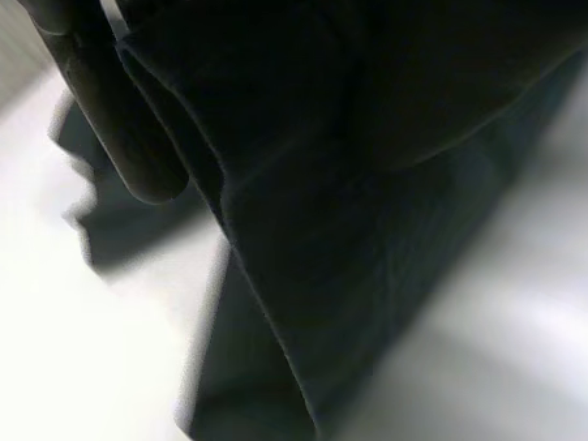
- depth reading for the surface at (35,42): 71.8cm
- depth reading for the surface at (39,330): 43.1cm
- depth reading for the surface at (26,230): 52.7cm
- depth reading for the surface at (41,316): 44.2cm
